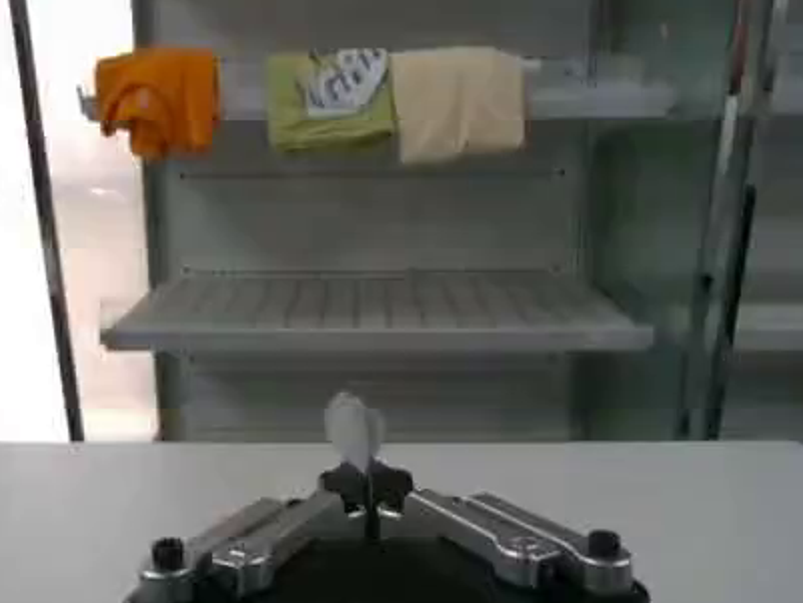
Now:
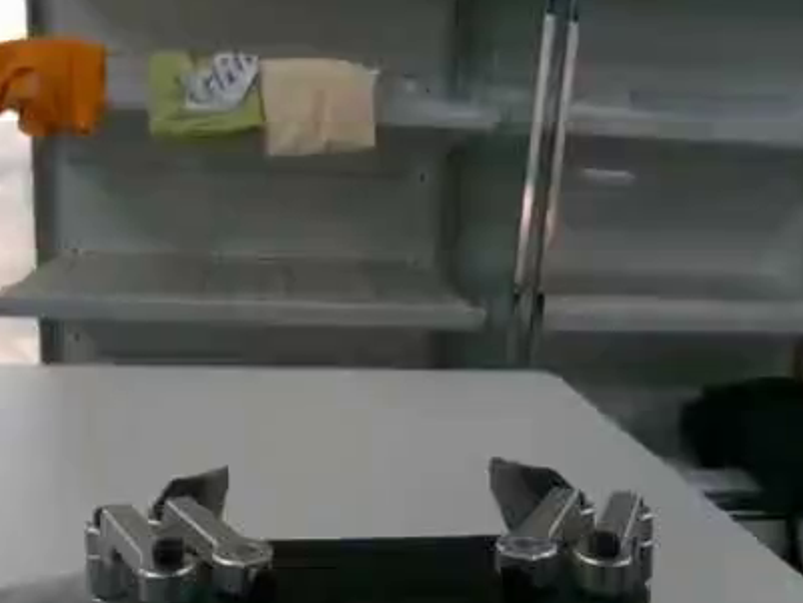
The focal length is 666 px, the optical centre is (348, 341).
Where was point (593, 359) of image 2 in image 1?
[771, 373]
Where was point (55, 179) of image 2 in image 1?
[166, 195]
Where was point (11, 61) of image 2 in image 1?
[120, 77]
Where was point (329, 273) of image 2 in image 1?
[463, 287]
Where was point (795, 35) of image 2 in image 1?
out of view
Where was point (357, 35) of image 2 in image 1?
[487, 16]
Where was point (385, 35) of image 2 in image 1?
[519, 13]
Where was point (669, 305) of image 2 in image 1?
out of view
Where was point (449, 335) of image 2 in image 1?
[598, 350]
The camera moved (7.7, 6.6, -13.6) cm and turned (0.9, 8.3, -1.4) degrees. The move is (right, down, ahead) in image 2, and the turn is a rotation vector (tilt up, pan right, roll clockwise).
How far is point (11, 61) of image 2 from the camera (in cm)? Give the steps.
In image 1: (120, 77)
Lens distortion: small
Corrected for the turn = (120, 77) rotated by (-0.9, -8.3, 1.4) degrees = (15, 66)
Disparity in y = 66 - 61 = 5 px, too small to triangulate
Depth by eye: about 106.1 cm
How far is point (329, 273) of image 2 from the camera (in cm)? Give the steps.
In image 1: (463, 287)
Lens distortion: small
Corrected for the turn = (463, 287) rotated by (-0.9, -8.3, 1.4) degrees = (366, 300)
Disparity in x = 366 - 329 = 37 px
Pixels from centre = 366 - 348 = 18 px
Depth = (focal length * move right - pixels from centre * move ahead) / disparity = (666 * 7.7 - 18 * (-13.6)) / 37 = (5128.2 - (-244.8)) / 37 = 5373 / 37 = 145.2 cm
